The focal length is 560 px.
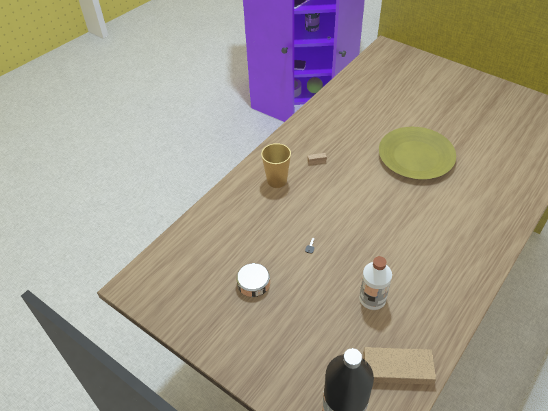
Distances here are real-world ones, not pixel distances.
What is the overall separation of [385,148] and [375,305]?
567 millimetres

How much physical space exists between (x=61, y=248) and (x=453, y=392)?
161.4cm

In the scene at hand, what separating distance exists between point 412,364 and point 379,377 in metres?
0.08

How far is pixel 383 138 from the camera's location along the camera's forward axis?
1751 mm

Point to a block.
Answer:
[316,158]

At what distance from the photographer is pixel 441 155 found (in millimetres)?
1717

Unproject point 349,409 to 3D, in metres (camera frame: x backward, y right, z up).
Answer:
(-1.032, 0.139, -0.377)

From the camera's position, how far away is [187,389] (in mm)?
1912

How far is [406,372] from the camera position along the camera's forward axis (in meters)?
1.24

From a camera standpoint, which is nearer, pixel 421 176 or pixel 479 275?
pixel 479 275

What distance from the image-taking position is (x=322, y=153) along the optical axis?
1712 mm

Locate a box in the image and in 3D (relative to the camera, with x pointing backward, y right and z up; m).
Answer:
(401, 365), at (-1.250, 0.283, -0.357)

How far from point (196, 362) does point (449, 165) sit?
0.93 metres

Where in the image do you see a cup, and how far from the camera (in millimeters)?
(276, 170), 1586 millimeters

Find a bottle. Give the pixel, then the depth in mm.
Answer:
(375, 283), 1295 mm

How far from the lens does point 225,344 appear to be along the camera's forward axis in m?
1.33

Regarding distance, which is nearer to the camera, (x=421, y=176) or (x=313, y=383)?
(x=313, y=383)

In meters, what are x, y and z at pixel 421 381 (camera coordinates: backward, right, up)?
(-1.237, 0.326, -0.388)

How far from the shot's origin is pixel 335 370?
99.9cm

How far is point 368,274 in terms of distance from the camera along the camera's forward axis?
1.30 m
